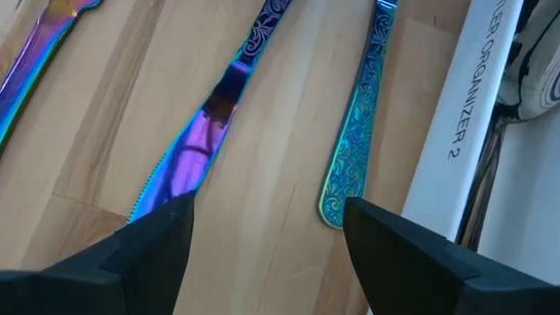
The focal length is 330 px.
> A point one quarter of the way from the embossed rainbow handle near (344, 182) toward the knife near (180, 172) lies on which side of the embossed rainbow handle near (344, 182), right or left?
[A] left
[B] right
A
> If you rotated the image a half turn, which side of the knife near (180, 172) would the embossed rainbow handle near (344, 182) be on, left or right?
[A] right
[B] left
B
